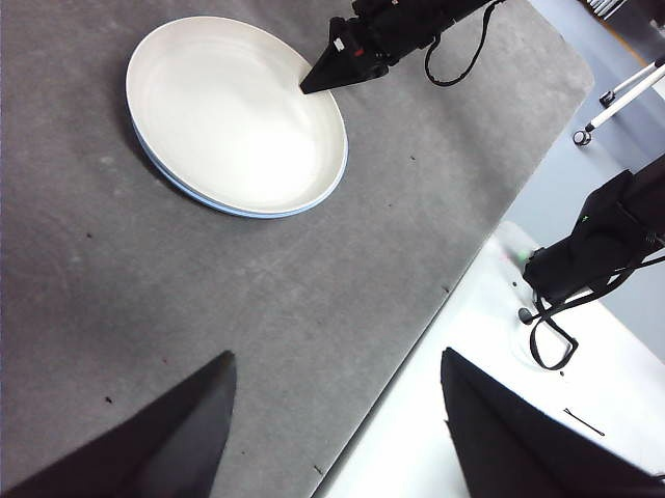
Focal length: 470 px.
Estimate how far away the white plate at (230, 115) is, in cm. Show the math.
Real span ≈ 21.1 cm
Edges: (163, 24), (304, 210)
Span in the image = √((304 − 163)² + (210 − 24)²) = 233 px
Depth = focal length × real span ÷ span in the image = 470 × 21.1 ÷ 233 = 42.6 cm
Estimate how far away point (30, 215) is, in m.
0.341
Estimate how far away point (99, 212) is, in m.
0.364
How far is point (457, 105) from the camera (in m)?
0.628
